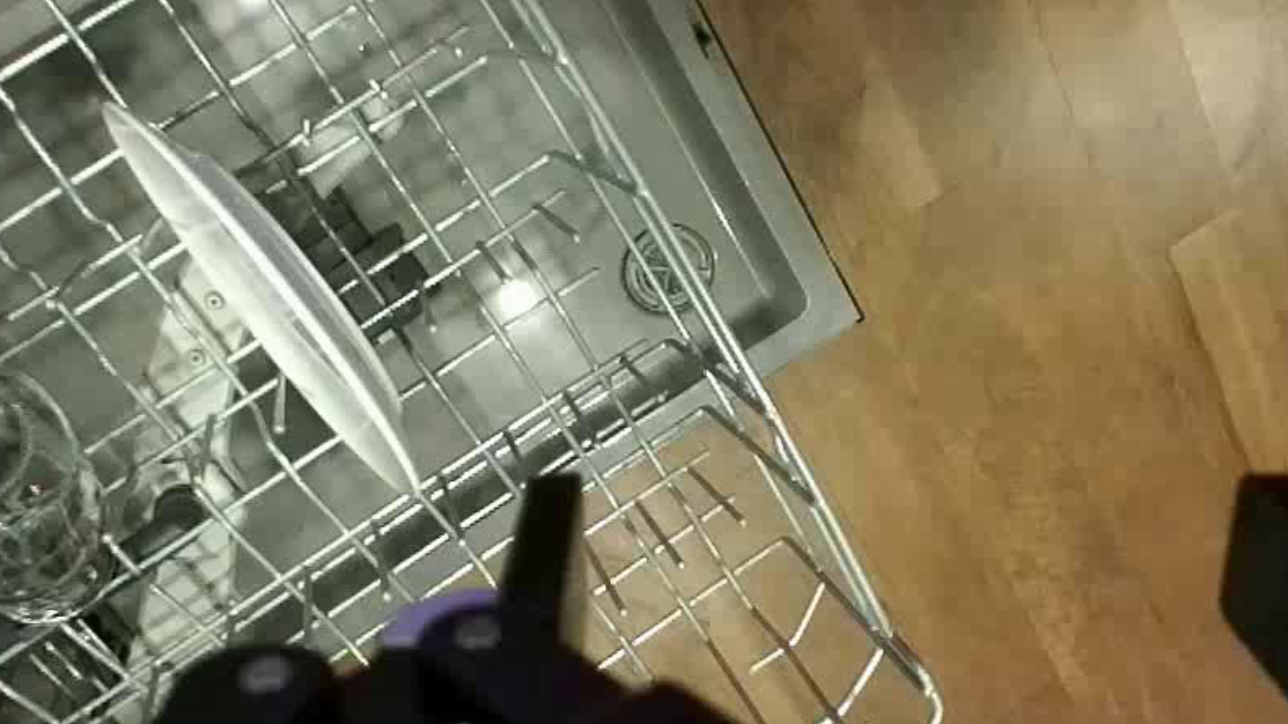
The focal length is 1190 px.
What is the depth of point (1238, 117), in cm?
139.1
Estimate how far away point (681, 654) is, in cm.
141.0
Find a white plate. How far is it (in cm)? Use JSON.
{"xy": [354, 371], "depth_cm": 42.7}
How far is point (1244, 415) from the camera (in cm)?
152.0
